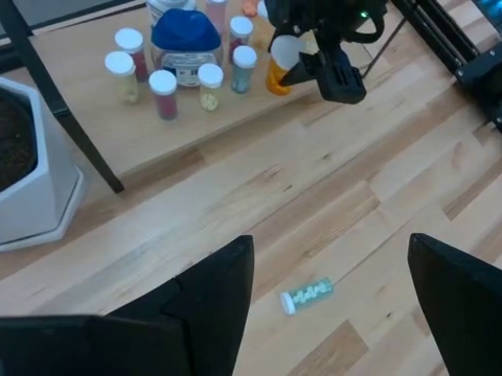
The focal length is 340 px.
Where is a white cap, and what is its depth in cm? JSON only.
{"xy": [161, 79], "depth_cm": 34.7}
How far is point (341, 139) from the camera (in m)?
0.51
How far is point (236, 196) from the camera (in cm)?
44.1
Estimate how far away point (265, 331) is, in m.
0.40
